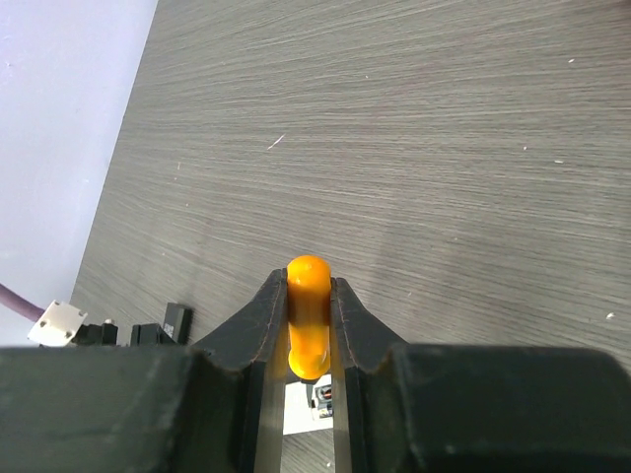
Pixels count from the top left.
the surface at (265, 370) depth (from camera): 7.0 cm
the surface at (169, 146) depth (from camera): 54.1 cm
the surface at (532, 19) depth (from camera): 25.2 cm
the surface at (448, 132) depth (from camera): 27.5 cm
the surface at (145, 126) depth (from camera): 60.8 cm
